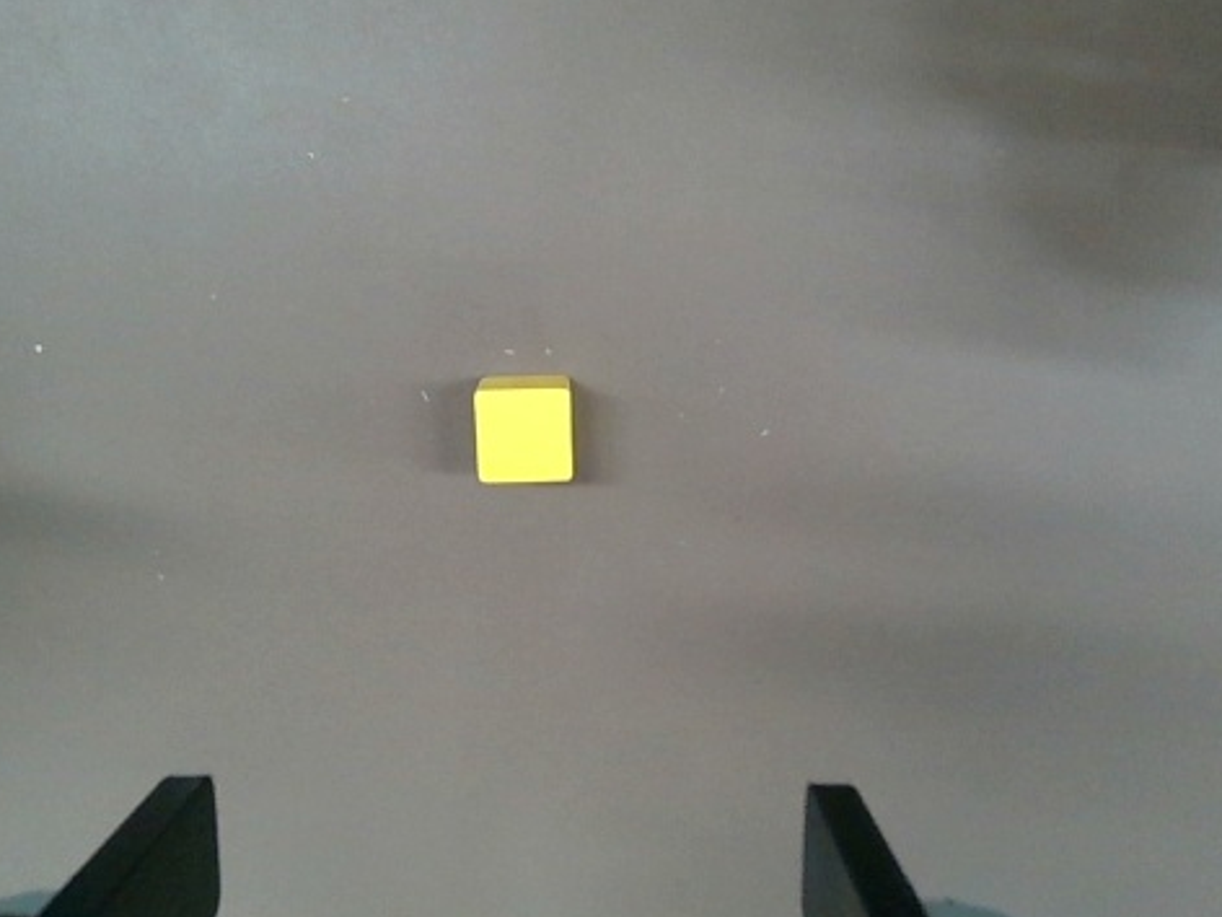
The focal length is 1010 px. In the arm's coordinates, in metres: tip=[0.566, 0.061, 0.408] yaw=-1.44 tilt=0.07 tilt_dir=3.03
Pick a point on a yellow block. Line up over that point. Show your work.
Yellow block: at (524, 433)
Spot straight below the gripper: (570, 431)
Gap right in the image ~ -0.023 m
Gap up in the image ~ -0.001 m
Image right, in the arm's axes = (cos(yaw), sin(yaw)) = (cos(-1.44), sin(-1.44)) = (0.130, -0.991)
Image up, in the arm's axes = (-sin(yaw), cos(yaw)) = (0.991, 0.130)
Move = gap right * image right + gap up * image up = -0.023 * (0.130, -0.991) + (-0.001) * (0.991, 0.130) = (-0.004, 0.023) m
Goal = tip + move = (0.566, 0.061) + (-0.004, 0.023) = (0.562, 0.084) m
Distance to move = sqrt((-0.004)**2 + 0.023**2) = 0.023 m
Lined up to begin with (within 0.02 m)? 0.023 >= 0.02, so no
